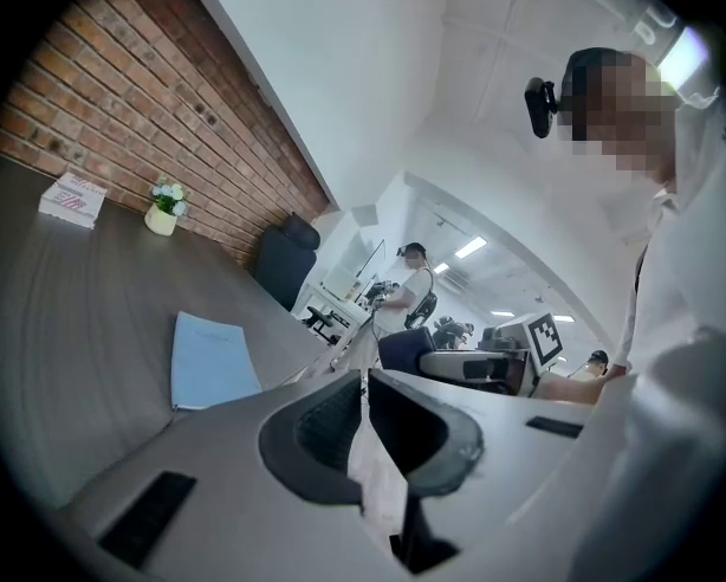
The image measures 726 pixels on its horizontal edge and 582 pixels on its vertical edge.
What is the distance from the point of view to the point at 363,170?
1.259 meters

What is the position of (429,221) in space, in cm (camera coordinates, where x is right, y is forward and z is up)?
(144.9, 357.9, 149.3)

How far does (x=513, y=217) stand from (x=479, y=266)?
9.709ft

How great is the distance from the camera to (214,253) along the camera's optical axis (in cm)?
63.5

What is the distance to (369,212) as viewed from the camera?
58.45 inches

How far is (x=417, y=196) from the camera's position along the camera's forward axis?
308.5 cm

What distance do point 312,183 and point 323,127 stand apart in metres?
0.441

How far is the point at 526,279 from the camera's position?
3.041 meters

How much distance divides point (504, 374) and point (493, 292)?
5420 mm

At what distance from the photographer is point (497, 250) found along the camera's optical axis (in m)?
3.007

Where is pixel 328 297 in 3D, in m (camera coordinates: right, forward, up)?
(-0.307, 1.558, -0.058)

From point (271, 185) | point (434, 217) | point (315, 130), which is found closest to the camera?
point (315, 130)

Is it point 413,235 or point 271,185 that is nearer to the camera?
point 271,185

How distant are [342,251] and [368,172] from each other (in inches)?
31.35

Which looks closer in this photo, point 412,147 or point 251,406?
point 251,406

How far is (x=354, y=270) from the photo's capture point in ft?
8.564

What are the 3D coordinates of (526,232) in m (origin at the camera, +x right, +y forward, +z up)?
(1.485, 1.235, 0.517)

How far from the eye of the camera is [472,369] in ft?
0.545

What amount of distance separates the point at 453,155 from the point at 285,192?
1.605m

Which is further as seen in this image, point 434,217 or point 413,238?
point 413,238

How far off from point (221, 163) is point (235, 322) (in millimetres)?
702

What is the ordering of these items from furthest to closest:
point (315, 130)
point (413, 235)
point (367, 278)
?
point (413, 235)
point (367, 278)
point (315, 130)

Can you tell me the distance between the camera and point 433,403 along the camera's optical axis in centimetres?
6.2
